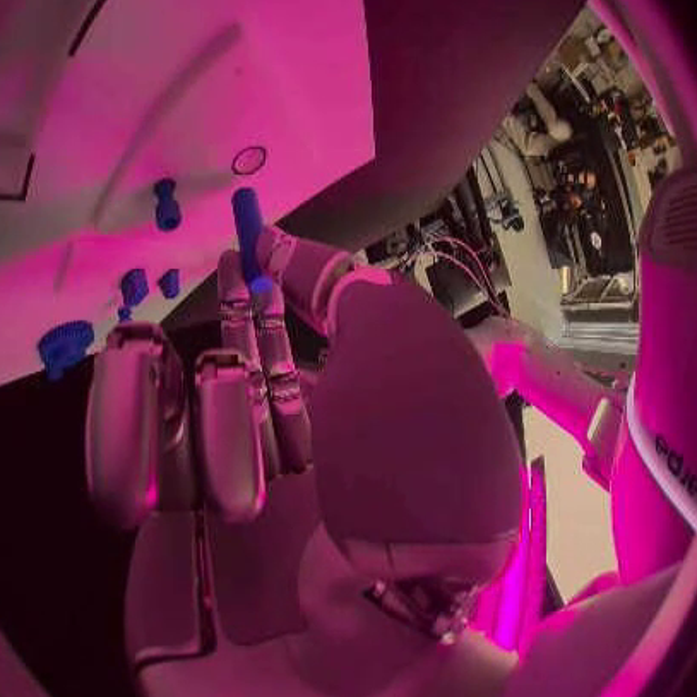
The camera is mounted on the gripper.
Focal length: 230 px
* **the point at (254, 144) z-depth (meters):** 0.101
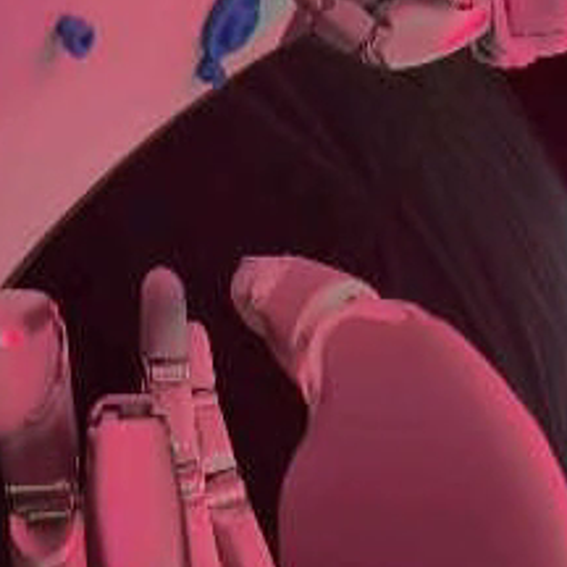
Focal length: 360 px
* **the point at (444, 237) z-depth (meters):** 1.048
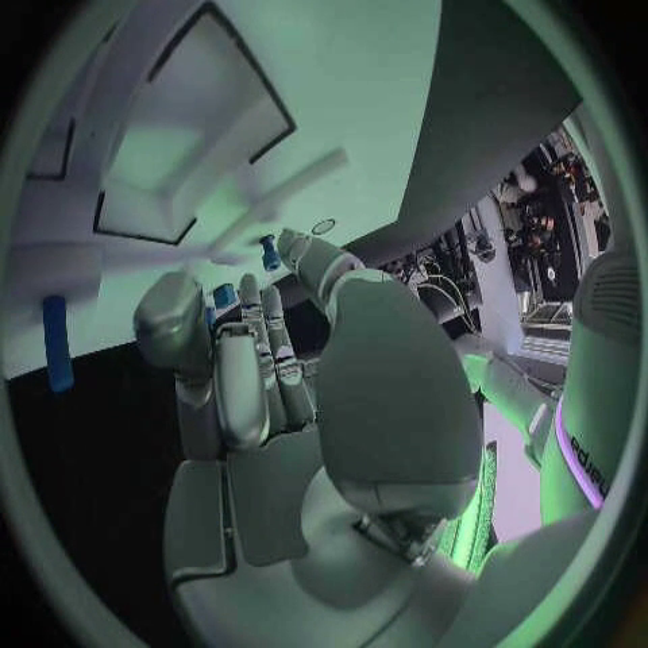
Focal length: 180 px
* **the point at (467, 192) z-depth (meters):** 0.188
